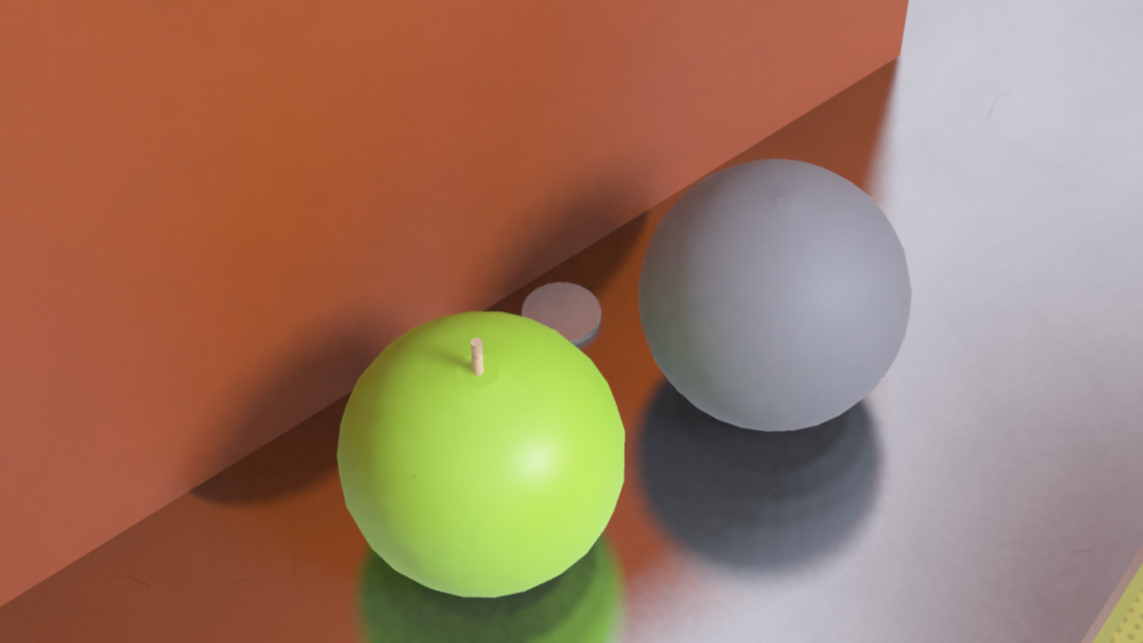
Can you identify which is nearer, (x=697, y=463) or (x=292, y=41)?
(x=292, y=41)

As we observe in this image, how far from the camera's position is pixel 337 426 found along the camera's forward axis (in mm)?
565

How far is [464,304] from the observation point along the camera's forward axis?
22.92 inches

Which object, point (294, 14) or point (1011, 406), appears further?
point (1011, 406)

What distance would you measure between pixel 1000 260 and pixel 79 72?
0.881ft

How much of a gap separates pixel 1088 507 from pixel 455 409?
165 mm

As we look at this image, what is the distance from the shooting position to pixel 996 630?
527 millimetres

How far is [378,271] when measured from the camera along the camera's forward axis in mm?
548

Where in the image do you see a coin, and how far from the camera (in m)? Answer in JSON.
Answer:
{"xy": [564, 310], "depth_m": 0.588}

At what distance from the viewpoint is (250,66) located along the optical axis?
0.47 metres

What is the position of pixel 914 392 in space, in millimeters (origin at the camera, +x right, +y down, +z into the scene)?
(88, 18, 573)

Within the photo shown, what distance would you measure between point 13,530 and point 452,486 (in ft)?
0.35

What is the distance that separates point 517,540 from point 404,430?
0.115 ft

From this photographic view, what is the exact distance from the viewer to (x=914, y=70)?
2.129 feet

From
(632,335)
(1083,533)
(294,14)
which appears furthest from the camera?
(632,335)

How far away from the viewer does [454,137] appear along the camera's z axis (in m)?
0.54

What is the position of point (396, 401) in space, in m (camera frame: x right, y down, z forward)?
(-0.039, 0.018, 0.498)

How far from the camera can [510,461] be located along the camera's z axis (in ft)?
1.61
